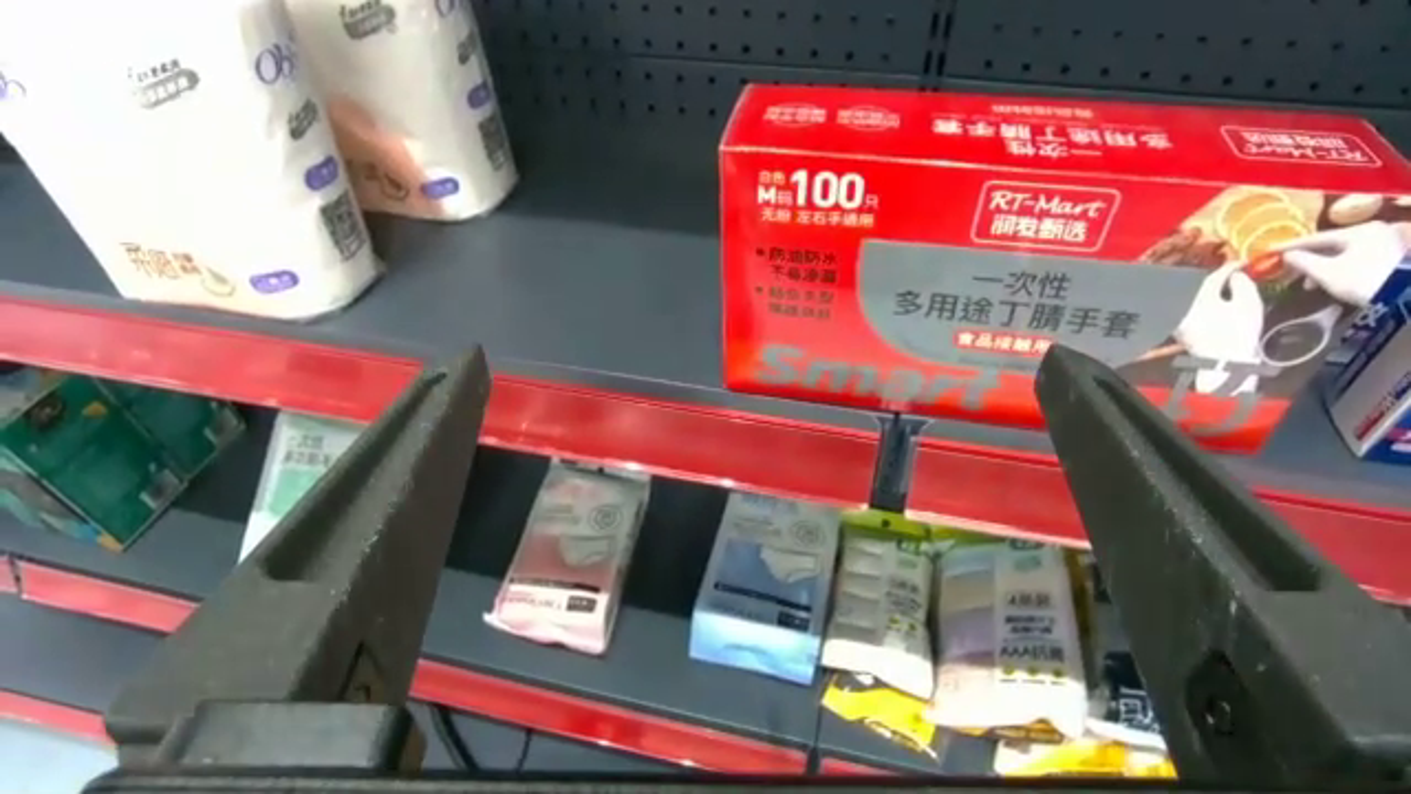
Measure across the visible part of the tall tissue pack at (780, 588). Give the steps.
Real span ≈ 11.4 cm
Edge pixels: (707, 574), (826, 598)
Span in pixels = √((826 - 707)² + (598 - 574)²) = 121 px
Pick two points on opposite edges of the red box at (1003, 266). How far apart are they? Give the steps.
Real span ≈ 23.2 cm
Edge pixels: (725, 251), (1374, 287)
Span in pixels = √((1374 - 725)² + (287 - 251)²) = 650 px
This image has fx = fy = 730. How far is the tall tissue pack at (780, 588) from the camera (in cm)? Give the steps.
Distance from the camera = focal length × real span / span in pixels = 730 × 11.4 / 121 = 68.8 cm
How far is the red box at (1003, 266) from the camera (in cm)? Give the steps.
Distance from the camera = focal length × real span / span in pixels = 730 × 23.2 / 650 = 26.1 cm
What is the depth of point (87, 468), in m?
0.739
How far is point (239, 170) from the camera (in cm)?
35.1
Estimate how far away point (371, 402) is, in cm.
40.1
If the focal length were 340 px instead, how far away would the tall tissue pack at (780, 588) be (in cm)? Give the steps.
Distance from the camera = focal length × real span / span in pixels = 340 × 11.4 / 121 = 32.0 cm
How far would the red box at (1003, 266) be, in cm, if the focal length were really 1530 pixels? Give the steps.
Distance from the camera = focal length × real span / span in pixels = 1530 × 23.2 / 650 = 54.6 cm
